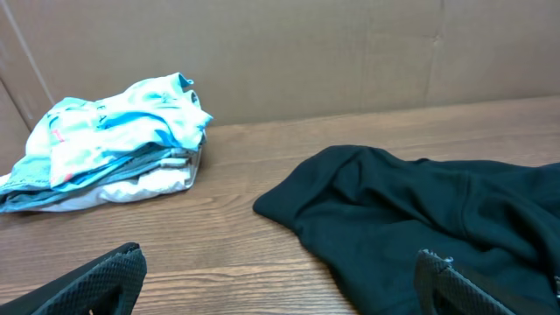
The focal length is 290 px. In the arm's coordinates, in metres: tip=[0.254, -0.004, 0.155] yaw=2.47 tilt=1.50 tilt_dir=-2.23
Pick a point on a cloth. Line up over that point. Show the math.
Cloth: pixel (372, 206)
Going straight down, the gripper lands: below the picture
Error right in the picture ≈ 0.099 m
Error up in the picture ≈ 0.201 m
Picture right, in the arm's axes = (cos(yaw), sin(yaw)) = (cos(2.47), sin(2.47)) = (-0.783, 0.622)
Picture up, in the arm's axes = (-sin(yaw), cos(yaw)) = (-0.622, -0.783)
Move = error right · picture right + error up · picture up = 0.099 · (-0.783, 0.622) + 0.201 · (-0.622, -0.783) = (-0.203, -0.096) m
Goal = tip + move = (0.254, -0.004) + (-0.203, -0.096) = (0.051, -0.100) m
Length of the move = √((-0.203)² + (-0.096)²) = 0.225 m
Already lined up (within 0.02 m)? 0.225 ≥ 0.02, so no
